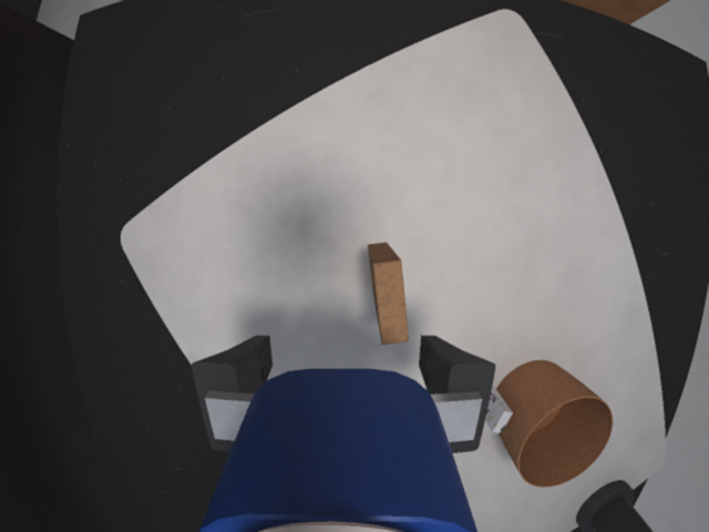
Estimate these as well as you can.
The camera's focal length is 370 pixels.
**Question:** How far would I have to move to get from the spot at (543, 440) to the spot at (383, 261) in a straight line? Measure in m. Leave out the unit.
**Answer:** 0.272

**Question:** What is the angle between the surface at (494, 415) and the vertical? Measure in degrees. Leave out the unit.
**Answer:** 1

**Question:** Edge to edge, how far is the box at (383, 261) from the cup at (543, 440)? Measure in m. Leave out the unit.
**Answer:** 0.133

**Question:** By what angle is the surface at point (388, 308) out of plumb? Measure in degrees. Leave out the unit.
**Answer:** 90

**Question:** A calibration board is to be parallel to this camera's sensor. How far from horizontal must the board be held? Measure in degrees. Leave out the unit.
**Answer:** 9

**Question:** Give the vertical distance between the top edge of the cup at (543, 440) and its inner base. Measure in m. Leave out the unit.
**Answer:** 0.080

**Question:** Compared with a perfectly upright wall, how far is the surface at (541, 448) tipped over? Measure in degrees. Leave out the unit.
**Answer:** 2

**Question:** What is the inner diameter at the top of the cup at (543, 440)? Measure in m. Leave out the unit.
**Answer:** 0.090

